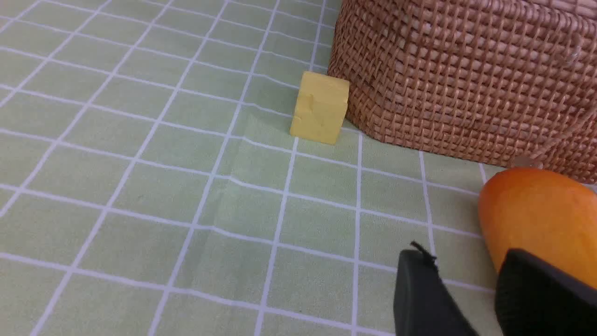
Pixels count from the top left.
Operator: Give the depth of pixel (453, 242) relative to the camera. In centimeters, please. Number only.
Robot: 26.9
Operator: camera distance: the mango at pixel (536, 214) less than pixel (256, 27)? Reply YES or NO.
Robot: YES
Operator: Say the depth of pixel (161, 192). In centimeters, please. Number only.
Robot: 25.6
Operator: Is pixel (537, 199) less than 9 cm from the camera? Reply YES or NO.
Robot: NO
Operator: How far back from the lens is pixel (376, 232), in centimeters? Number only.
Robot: 26.3
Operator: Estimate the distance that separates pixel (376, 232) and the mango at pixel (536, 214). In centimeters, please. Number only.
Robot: 8.8
